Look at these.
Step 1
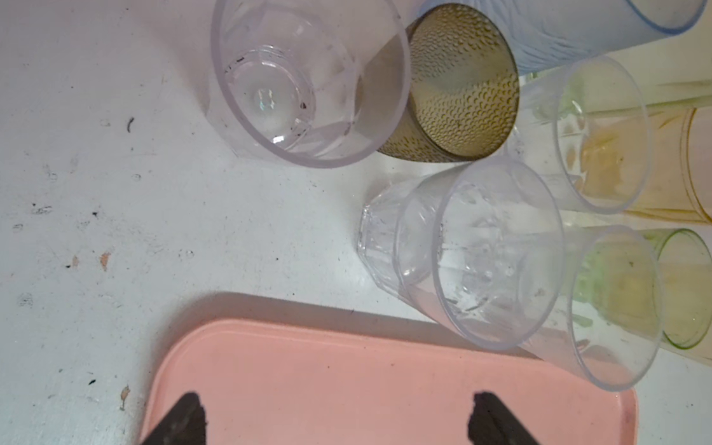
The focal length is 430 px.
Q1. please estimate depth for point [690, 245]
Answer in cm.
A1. Roughly 31.1 cm.

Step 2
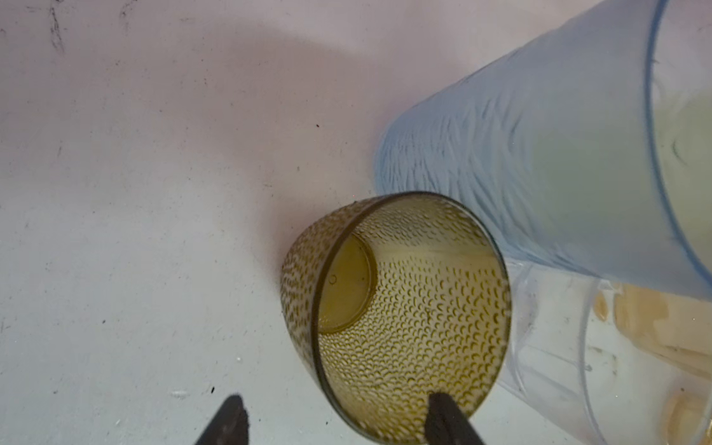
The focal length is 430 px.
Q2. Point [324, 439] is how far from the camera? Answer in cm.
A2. Roughly 21.1 cm.

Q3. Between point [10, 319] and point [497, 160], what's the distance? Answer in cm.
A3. Roughly 18.0 cm.

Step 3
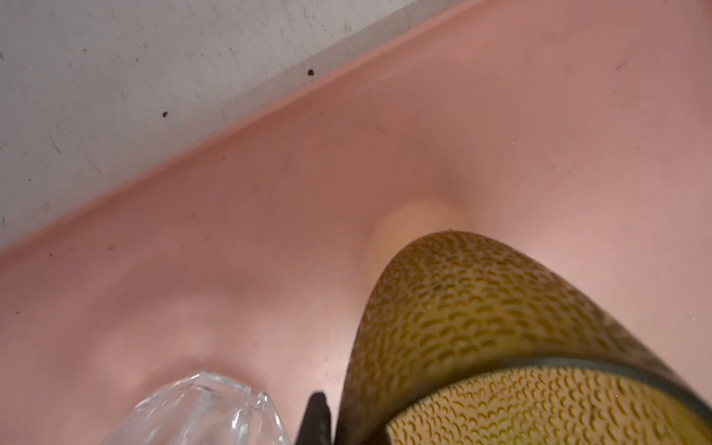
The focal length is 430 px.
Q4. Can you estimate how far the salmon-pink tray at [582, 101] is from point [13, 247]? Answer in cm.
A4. Roughly 21.9 cm.

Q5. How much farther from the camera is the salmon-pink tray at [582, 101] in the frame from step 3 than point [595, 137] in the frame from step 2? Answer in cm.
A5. 5.8 cm.

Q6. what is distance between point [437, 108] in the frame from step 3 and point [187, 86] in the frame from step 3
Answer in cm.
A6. Roughly 9.3 cm.

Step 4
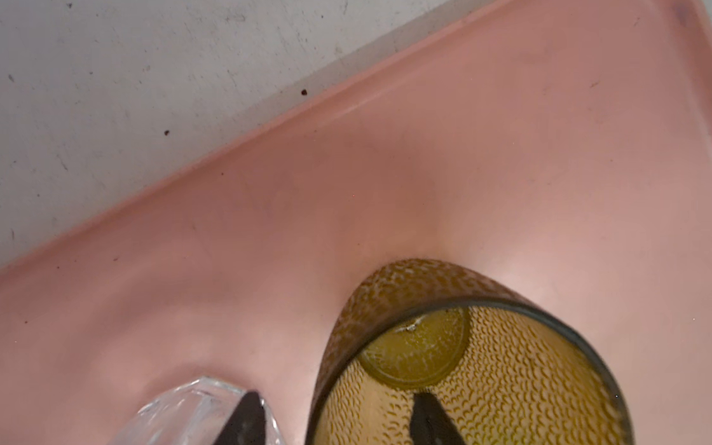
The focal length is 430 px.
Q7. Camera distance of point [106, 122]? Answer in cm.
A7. Roughly 16.3 cm.

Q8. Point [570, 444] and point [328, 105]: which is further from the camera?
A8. Point [328, 105].

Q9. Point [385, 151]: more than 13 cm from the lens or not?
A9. Yep.

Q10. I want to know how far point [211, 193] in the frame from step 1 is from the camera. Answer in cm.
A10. Roughly 23.0 cm.

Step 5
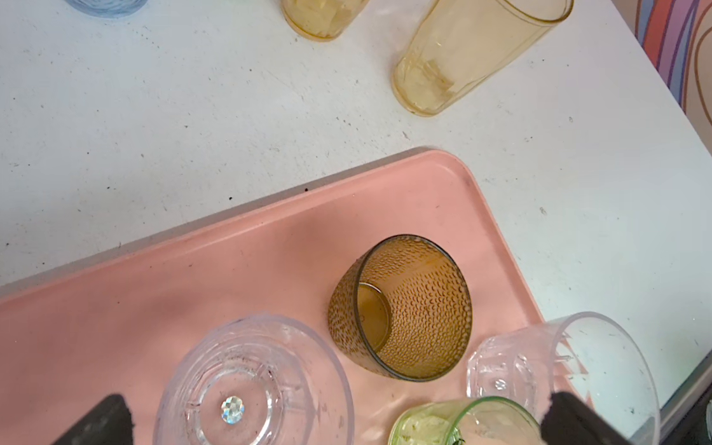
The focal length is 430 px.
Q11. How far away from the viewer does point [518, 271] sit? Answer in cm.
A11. Roughly 36.6 cm.

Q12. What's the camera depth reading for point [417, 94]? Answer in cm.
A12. Roughly 36.3 cm.

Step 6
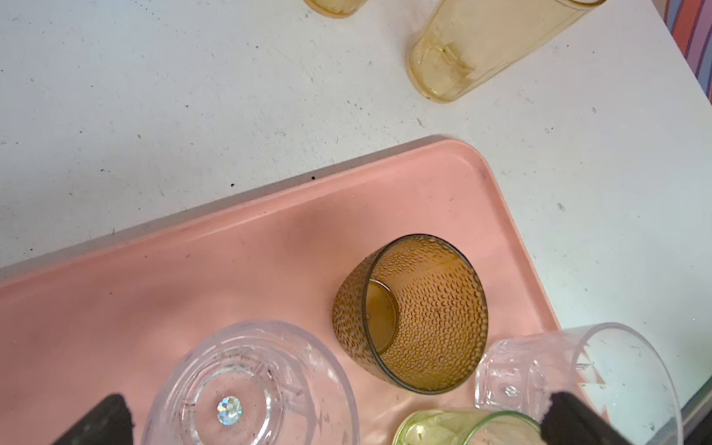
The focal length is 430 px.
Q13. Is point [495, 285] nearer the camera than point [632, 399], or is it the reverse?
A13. Point [632, 399].

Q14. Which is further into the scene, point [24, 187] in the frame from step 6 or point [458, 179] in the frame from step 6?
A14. Point [458, 179] in the frame from step 6.

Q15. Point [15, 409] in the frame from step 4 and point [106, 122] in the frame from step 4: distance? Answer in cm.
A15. Roughly 11.7 cm.

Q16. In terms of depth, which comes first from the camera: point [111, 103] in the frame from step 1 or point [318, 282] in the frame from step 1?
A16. Point [111, 103] in the frame from step 1.

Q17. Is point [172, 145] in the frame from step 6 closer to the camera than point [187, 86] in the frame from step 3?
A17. Nope.

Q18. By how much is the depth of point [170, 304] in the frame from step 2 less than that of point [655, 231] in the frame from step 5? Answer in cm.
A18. 28.9 cm.

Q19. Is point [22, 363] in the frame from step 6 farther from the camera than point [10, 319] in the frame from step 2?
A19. Yep.

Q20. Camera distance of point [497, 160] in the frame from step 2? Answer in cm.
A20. Roughly 13.2 cm.

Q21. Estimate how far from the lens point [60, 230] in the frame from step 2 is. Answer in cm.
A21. Roughly 16.2 cm.

